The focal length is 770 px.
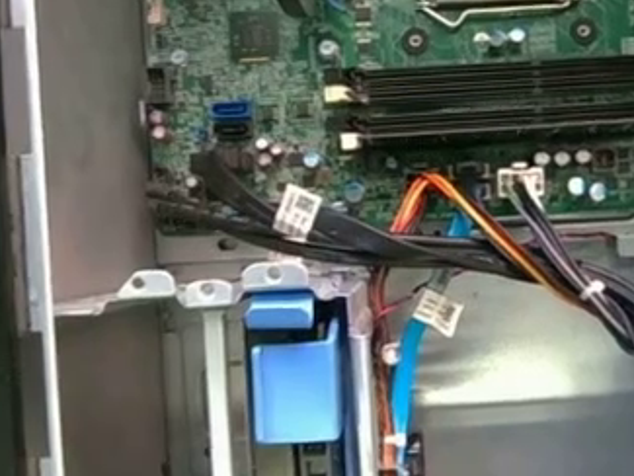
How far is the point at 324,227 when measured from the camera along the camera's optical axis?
0.279 m

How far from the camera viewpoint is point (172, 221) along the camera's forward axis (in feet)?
1.115

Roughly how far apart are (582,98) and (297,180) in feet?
0.428

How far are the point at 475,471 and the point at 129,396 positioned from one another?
0.522 feet

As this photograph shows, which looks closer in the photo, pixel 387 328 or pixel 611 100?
pixel 387 328

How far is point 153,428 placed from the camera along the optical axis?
0.342m

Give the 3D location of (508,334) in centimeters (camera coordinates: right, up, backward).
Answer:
(8.9, -4.5, -35.3)

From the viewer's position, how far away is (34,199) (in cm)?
20.2

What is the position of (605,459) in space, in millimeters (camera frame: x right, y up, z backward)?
(135, -104, -347)

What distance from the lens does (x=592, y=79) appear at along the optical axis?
32.5cm

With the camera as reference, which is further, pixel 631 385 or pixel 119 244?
pixel 631 385

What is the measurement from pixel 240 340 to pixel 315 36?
17.6 cm

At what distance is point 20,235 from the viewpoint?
0.202m

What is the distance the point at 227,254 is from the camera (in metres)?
0.360

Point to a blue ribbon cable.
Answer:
[404, 408]

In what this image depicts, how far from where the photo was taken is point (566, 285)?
28.1cm

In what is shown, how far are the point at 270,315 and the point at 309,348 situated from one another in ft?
0.045

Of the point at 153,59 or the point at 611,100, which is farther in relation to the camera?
the point at 153,59
